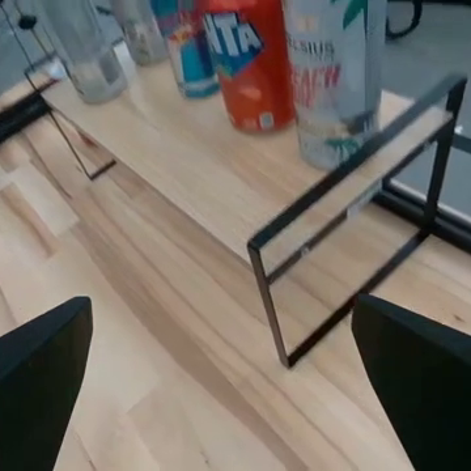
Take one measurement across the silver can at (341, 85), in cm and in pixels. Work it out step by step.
Real size ≈ 5.5 cm
Endpoints: (292, 85), (381, 85)
Size in pixels = 381 - 292 = 89 px
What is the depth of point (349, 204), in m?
0.291
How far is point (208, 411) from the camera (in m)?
0.374
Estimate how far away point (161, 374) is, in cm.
40.7
